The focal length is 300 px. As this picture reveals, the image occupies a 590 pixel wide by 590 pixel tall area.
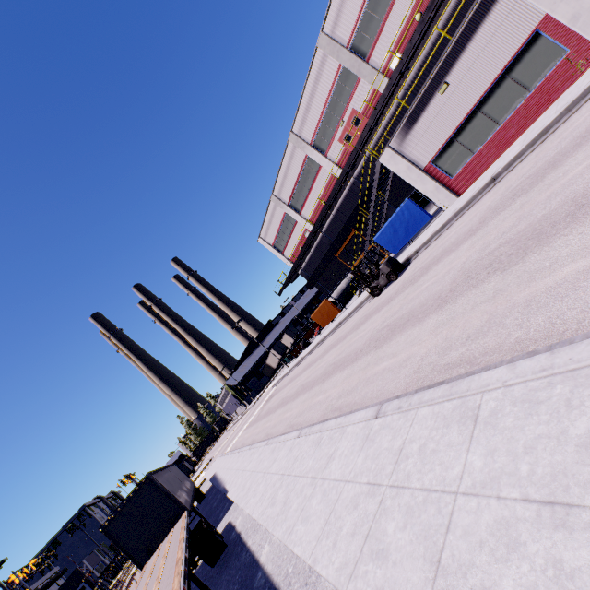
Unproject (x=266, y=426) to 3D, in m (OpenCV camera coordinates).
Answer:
(-1.97, 9.21, 20.67)

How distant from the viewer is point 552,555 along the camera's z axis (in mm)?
1952

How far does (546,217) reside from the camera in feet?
20.0

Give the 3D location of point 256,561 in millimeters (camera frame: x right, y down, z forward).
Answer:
(-917, 6400, 7074)

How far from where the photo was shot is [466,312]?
6195 millimetres

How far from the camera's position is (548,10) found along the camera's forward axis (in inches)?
422

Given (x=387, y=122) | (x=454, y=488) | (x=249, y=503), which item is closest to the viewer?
(x=454, y=488)

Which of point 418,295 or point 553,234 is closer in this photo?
point 553,234

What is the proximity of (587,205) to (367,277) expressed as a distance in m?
13.4

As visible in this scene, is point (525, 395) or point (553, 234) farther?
point (553, 234)

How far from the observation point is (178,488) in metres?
17.4

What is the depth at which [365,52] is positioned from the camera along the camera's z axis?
2156 centimetres

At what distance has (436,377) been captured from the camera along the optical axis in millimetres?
5406

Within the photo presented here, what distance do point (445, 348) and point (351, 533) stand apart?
144 inches

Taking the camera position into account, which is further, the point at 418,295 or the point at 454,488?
the point at 418,295

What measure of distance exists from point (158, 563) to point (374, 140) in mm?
28632

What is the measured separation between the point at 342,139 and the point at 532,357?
2742cm

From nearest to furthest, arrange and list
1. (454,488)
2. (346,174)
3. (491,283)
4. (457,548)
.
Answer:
(457,548), (454,488), (491,283), (346,174)

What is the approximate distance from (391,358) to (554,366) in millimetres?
5403

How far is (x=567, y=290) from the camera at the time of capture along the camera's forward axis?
4.02 meters

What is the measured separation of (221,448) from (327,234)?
133ft

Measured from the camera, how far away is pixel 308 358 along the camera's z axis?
29.4 meters

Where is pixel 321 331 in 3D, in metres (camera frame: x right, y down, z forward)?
(3.40, 4.71, 38.19)
